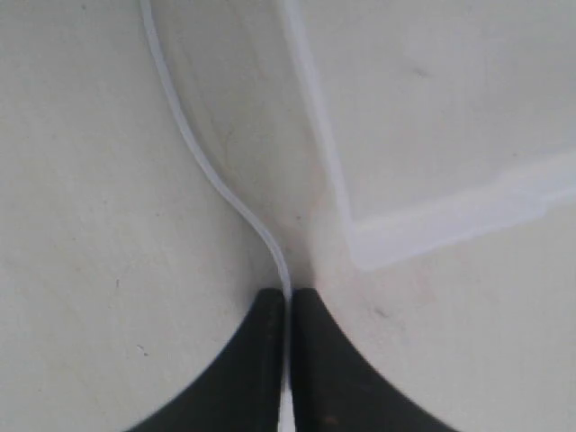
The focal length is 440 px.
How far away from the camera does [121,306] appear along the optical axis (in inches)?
4.73

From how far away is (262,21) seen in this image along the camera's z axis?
10.4cm

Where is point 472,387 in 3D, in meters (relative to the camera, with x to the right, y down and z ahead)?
(0.053, 0.054, 0.128)

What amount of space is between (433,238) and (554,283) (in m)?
0.036

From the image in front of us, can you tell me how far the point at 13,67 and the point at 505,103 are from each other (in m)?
0.118

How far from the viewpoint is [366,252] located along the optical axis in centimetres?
11.8

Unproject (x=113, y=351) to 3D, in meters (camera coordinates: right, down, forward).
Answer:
(-0.048, 0.042, 0.123)

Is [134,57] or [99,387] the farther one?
[99,387]

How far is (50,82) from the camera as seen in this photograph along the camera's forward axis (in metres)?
0.106

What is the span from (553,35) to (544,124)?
0.021m

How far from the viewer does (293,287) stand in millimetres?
120

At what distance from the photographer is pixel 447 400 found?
129mm

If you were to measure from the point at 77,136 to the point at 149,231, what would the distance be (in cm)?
2.9

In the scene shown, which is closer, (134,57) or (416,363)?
(134,57)

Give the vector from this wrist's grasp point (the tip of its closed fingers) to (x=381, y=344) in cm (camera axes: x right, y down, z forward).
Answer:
(2.7, 0.9, 0.4)

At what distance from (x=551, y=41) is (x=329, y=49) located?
0.172 feet

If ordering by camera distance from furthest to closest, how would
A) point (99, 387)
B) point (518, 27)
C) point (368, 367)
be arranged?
point (99, 387), point (518, 27), point (368, 367)

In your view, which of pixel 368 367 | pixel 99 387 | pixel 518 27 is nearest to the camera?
pixel 368 367

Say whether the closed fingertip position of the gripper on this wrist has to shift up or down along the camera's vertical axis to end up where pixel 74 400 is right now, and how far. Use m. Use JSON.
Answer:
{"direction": "down", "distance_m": 0.025}

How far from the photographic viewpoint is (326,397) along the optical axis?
70 mm

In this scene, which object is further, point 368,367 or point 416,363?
point 416,363

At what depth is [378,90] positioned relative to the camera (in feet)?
0.354

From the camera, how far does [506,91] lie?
10.8cm

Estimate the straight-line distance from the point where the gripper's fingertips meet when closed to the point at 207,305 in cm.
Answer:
2.1

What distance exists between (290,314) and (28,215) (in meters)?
0.072

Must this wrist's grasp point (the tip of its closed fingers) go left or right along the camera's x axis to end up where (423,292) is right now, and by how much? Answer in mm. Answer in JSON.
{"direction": "right", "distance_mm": 38}

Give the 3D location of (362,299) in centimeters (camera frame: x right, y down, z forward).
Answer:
(2.1, 2.8, 12.1)
